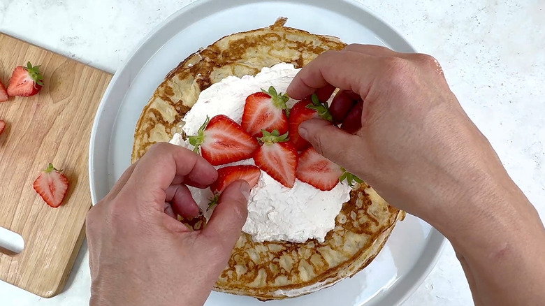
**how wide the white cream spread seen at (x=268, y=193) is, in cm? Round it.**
13 cm

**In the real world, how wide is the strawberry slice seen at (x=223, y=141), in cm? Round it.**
4 cm

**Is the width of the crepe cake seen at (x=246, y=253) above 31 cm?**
no

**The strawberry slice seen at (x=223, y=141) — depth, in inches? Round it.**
19 in

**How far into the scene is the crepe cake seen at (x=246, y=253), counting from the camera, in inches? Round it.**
21 in

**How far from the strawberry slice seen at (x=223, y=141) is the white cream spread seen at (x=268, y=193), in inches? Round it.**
2 in

